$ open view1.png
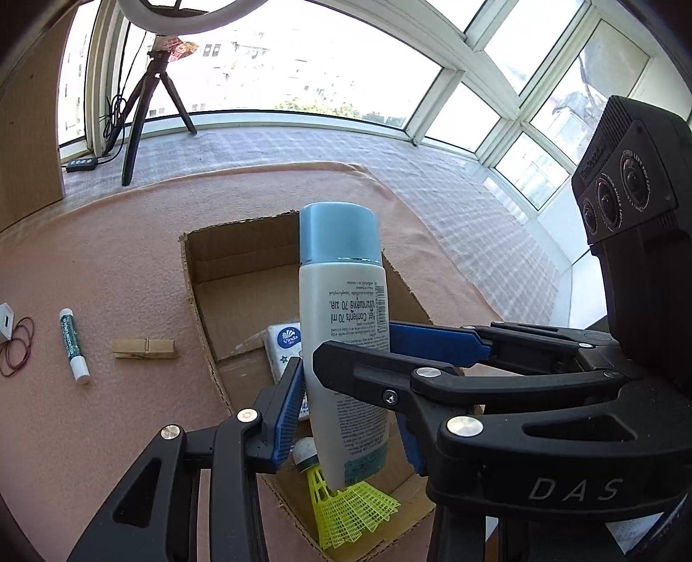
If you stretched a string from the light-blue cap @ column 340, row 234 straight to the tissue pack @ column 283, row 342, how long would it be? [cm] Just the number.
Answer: 11.0
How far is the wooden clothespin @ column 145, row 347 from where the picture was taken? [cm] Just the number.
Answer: 16.2
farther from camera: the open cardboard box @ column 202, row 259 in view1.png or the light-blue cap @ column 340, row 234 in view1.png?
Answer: open cardboard box
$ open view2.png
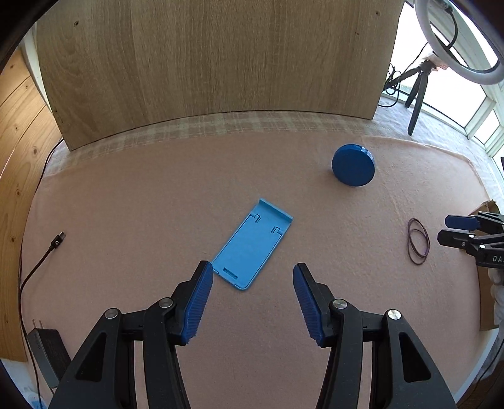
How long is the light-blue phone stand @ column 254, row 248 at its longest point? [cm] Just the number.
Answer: 7.9
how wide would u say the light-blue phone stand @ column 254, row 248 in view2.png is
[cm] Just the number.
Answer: 3.6
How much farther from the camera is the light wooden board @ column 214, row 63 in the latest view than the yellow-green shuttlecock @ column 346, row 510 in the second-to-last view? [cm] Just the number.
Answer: 6.3
